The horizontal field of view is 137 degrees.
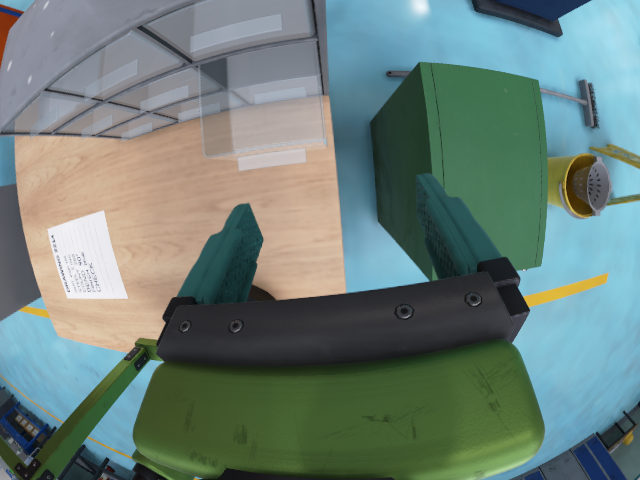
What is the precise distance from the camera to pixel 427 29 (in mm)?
836

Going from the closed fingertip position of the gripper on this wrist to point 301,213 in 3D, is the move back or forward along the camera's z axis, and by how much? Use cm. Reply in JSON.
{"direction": "forward", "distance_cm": 28.7}

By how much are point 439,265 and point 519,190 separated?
1.498 ft

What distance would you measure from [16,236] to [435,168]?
1.318m

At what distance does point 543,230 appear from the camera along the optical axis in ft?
1.392

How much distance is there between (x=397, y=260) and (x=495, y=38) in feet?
3.881

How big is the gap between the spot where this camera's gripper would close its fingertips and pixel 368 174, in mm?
914

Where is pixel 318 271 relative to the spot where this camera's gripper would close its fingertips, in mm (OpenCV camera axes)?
(-11, 73, 311)

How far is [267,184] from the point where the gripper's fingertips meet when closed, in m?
0.302

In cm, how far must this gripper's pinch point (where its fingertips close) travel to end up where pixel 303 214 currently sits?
29.0

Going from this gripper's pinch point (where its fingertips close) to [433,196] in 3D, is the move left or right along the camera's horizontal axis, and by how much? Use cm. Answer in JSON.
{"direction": "right", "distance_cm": 4.4}

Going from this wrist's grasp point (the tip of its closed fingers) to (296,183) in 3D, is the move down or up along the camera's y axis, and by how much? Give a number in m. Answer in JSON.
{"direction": "up", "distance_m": 0.074}

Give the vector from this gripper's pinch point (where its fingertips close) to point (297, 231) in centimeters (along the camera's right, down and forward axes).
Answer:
(-4.6, 0.4, 29.5)

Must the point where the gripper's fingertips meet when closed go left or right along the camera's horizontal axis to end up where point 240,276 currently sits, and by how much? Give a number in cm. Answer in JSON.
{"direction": "left", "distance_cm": 4.7}

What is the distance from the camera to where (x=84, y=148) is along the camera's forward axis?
0.418 metres

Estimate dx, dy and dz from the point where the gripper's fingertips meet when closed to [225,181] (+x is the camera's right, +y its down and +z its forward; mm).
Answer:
(-169, -82, 278)

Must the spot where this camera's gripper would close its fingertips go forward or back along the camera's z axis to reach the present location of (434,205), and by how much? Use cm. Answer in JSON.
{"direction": "back", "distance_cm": 4.3}

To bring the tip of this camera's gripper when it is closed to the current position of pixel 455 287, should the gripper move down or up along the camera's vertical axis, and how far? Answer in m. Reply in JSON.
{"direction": "down", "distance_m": 0.030}

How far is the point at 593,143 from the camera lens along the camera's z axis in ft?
2.889

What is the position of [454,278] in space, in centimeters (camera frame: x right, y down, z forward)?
(3.5, 1.0, 6.3)
